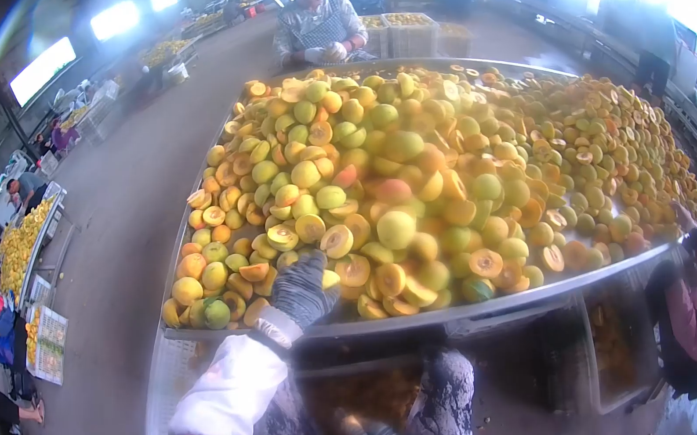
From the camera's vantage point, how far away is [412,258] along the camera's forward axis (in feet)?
1.622

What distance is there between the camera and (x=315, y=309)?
0.374 metres

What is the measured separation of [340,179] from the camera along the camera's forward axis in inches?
22.36

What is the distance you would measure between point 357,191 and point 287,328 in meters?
0.329

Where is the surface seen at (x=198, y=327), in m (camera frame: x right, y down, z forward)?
(-0.307, 0.214, 0.454)

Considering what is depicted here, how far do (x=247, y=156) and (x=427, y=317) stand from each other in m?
0.586

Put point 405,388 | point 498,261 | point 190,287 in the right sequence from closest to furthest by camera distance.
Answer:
1. point 498,261
2. point 190,287
3. point 405,388

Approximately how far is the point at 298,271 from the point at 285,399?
0.257 meters

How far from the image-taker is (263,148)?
2.056ft

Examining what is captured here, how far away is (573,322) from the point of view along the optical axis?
561mm

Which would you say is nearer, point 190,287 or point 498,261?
point 498,261

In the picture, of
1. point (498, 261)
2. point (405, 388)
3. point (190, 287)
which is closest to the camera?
point (498, 261)

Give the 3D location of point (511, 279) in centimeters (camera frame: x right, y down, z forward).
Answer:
(30.4, 11.0, 42.8)

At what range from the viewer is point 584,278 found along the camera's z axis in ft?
1.325

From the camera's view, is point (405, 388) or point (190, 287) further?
point (405, 388)

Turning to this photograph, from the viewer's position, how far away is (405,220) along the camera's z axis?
456 mm

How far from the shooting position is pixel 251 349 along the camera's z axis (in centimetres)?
29.5

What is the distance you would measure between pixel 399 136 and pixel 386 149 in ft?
0.140

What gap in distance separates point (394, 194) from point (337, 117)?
0.840ft

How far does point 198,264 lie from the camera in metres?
0.514

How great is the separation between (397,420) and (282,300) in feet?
1.564

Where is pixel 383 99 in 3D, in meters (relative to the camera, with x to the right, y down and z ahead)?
(0.085, -0.300, 0.635)

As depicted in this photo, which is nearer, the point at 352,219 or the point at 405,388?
the point at 352,219
